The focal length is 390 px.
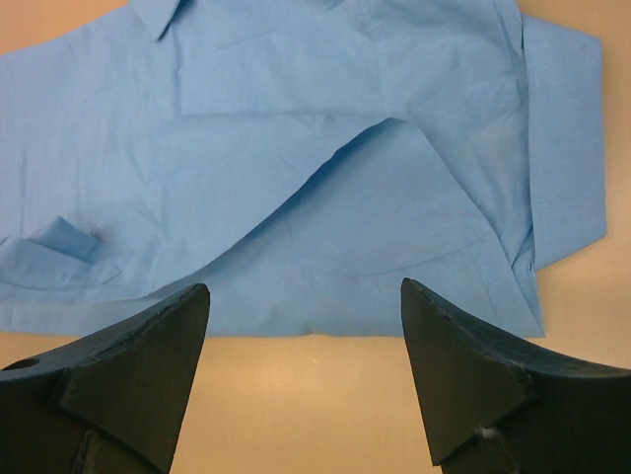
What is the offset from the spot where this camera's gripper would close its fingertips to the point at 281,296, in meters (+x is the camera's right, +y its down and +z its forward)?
(-0.024, 0.028, 0.174)

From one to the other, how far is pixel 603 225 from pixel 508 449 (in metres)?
0.214

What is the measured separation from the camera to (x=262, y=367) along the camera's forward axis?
337 mm

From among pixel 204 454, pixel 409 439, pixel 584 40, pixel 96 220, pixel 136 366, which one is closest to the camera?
pixel 136 366

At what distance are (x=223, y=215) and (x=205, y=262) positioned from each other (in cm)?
4.6

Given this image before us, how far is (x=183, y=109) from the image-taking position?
0.379 meters

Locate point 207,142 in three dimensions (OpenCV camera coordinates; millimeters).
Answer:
(-103, -91, 364)

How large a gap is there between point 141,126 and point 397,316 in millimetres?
319

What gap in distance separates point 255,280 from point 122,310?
0.168 metres

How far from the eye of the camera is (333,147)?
12.19 inches

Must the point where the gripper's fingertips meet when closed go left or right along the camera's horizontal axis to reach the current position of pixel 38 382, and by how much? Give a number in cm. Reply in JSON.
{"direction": "left", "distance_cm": 3.8}

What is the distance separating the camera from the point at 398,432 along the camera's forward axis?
28.9 cm

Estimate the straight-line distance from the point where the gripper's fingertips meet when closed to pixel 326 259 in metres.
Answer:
0.158

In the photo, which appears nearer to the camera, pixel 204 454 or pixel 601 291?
pixel 601 291

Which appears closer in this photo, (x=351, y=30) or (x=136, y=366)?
(x=136, y=366)

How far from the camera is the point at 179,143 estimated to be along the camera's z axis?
14.90 inches

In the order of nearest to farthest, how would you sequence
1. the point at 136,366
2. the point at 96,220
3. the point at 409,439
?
the point at 136,366
the point at 409,439
the point at 96,220

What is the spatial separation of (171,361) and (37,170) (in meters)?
0.484

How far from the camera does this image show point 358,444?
301mm

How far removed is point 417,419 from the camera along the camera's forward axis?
0.283 m

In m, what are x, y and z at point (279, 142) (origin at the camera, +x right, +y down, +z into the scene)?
(-0.032, -0.082, 0.332)

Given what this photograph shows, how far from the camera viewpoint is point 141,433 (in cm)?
9.2

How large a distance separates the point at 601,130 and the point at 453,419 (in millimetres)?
213

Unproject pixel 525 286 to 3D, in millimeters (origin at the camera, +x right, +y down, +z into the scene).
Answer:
(131, 30, 244)

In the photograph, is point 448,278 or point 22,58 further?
point 22,58

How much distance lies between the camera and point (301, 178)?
319 millimetres

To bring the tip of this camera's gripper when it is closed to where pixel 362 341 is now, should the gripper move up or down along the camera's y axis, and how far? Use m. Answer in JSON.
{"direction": "down", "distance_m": 0.059}
